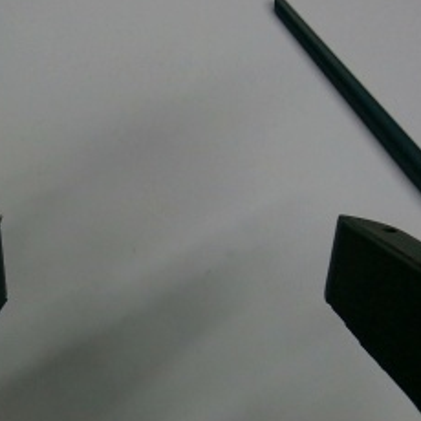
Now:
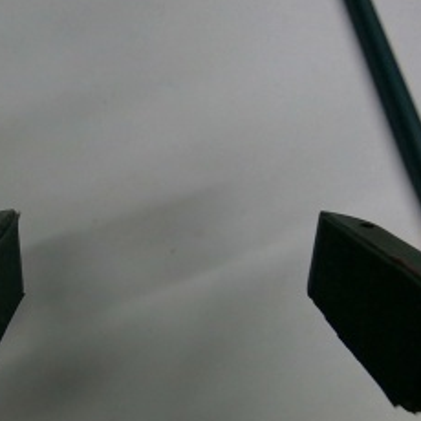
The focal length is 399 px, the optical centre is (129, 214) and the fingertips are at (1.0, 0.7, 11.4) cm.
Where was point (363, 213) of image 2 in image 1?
[378, 216]
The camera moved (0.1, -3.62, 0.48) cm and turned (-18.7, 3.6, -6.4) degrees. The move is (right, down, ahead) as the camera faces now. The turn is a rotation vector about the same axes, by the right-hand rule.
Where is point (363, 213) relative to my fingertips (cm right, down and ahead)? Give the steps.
Same point in image 1: (378, 216)
Lens distortion: small
Without the rotation = (378, 216) rotated by (18.7, -3.6, 6.4) degrees = (359, 111)
Parallax in y = 111 - 213 = -102 px
Pixels from centre = 111 - 214 = -103 px
Depth = (focal length × move down - pixels from centre × move ahead) / parallax = (399 × (-3.62) - (-103) × 0.48) / (-102) = (-1444.38 - (-49.44)) / (-102) = -1394.94 / (-102) = 13.7 cm
Right of the camera = (x - centre x) × depth / focal length = (363 - 129) × 13.7 / 399 = 8.0 cm
Down from the camera = (y - centre y) × depth / focal length = (213 - 214) × 13.7 / 399 = 0.0 cm
From the fingertips = (right, down, depth) - fingertips = (8.0, 0.0, 13.7) - (1.0, 0.7, 11.4) = (7.0, -0.7, 2.3) cm
Between the fingers? no
